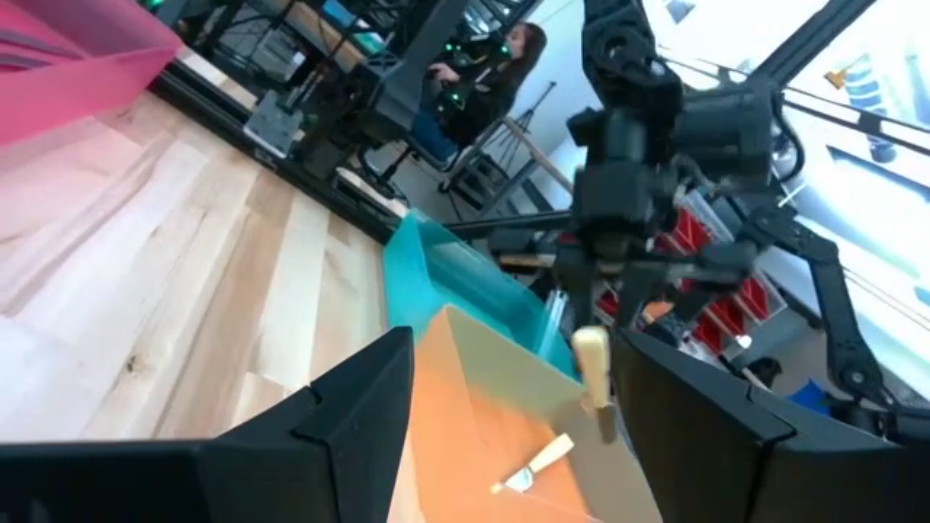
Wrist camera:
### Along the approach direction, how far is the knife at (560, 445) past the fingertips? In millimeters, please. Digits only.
311

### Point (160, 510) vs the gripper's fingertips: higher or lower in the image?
lower

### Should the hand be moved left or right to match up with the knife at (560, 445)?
right

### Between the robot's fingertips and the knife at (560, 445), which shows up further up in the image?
the robot's fingertips

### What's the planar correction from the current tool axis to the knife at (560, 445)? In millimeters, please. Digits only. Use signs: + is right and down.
(85, 297)

